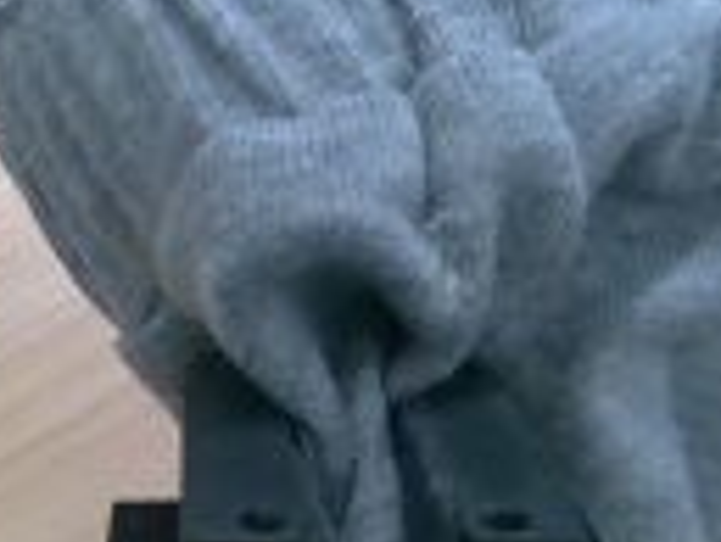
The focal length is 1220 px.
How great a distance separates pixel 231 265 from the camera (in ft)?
0.297

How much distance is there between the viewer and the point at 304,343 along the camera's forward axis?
9.4cm

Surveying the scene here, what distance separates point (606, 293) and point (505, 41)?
0.079 feet

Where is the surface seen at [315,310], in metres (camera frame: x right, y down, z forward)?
(-0.004, 0.003, 0.095)

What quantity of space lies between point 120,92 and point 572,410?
0.152 ft

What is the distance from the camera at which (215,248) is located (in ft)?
0.297

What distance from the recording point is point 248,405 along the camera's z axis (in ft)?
0.313

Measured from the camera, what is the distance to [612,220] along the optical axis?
4.27 inches

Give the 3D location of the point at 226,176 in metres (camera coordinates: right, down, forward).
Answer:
(-0.010, -0.007, 0.091)

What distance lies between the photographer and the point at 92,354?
329 millimetres

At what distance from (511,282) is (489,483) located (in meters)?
0.020

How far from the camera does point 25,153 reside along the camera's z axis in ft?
0.349

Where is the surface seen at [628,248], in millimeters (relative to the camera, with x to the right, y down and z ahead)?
(23, -2, 108)

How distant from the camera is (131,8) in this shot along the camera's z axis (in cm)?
9.3

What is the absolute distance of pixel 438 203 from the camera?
0.095m
